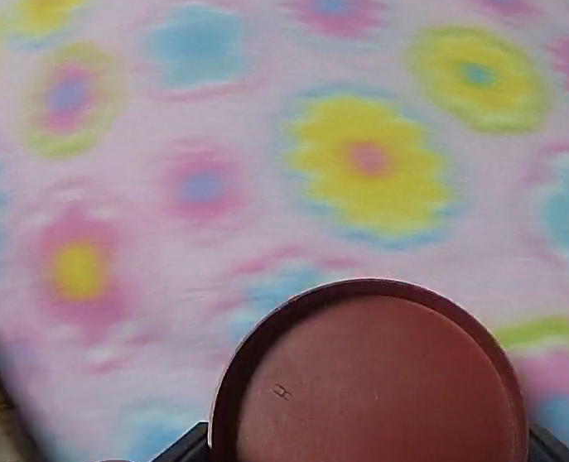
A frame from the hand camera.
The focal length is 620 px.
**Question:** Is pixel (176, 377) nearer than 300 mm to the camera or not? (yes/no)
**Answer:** yes

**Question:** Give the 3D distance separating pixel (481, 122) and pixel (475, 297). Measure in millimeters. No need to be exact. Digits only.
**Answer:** 70

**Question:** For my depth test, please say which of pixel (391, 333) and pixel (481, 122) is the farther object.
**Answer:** pixel (481, 122)

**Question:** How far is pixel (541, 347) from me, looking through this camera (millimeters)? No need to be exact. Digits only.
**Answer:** 189

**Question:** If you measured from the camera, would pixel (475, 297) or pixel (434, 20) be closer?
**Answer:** pixel (475, 297)

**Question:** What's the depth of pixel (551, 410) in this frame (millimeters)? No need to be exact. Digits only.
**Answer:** 182

